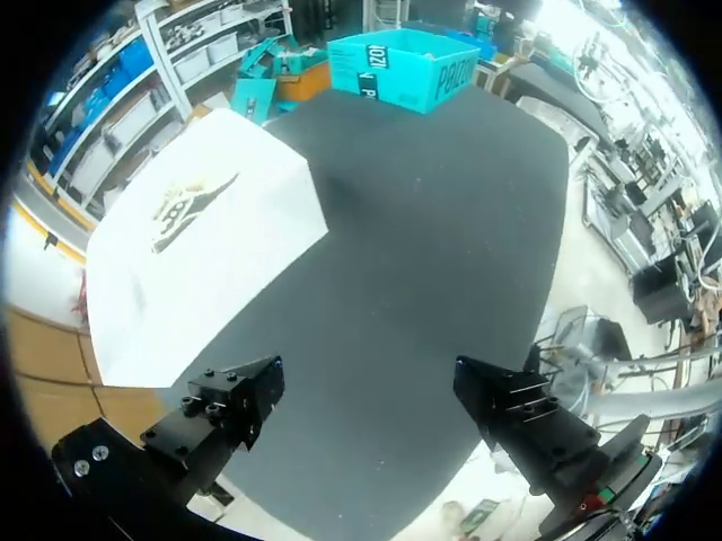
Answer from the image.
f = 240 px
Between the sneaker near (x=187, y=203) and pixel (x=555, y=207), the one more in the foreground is the sneaker near (x=187, y=203).
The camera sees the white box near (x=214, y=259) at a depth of 20.0 cm.
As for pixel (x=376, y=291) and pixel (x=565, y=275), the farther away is pixel (x=565, y=275).
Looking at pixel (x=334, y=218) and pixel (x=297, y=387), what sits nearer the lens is pixel (x=297, y=387).
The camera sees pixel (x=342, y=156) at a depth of 40.0 cm.
